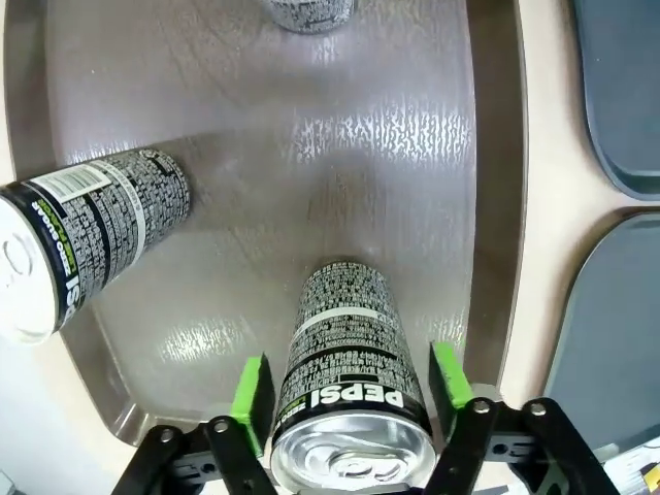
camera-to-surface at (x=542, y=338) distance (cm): 23
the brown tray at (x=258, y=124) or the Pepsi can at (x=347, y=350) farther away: brown tray
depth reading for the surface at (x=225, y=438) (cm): 9
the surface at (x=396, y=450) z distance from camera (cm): 10
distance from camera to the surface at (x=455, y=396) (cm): 10
